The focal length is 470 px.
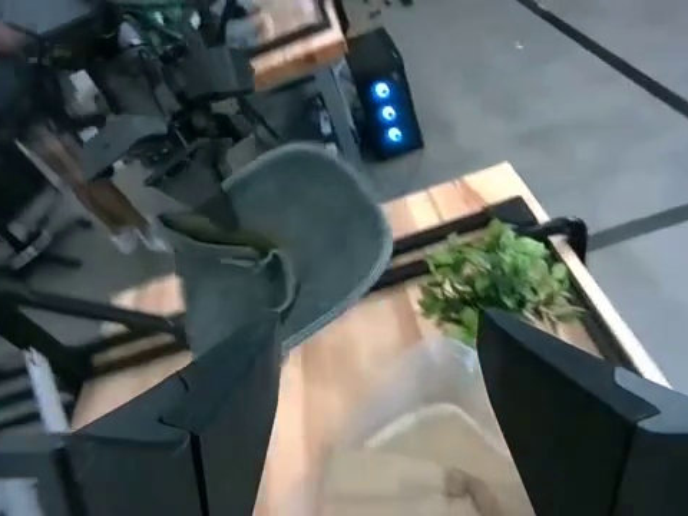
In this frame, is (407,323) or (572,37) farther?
(572,37)

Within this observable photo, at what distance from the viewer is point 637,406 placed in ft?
0.205

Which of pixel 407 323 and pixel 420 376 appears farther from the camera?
pixel 407 323

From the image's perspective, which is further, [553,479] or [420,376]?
[420,376]

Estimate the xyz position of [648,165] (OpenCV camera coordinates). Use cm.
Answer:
(119.2, -36.1, 181.0)

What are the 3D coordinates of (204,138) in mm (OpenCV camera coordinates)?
(-110, -94, 368)

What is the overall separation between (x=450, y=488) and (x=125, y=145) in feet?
1.250

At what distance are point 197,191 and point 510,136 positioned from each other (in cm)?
210.3

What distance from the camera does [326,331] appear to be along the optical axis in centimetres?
66.2

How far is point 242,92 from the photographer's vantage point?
360 mm

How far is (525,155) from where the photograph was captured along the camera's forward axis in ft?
6.800

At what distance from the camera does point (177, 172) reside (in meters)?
0.355

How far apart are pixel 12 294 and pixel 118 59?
0.425 m

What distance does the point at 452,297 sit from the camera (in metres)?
0.499

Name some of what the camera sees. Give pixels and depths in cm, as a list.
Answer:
- small green potted plant [498,280]: 47.0 cm

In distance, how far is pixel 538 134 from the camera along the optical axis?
7.043ft

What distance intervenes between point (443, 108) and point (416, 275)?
208.9 centimetres

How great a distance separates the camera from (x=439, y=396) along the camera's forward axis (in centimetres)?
43.6
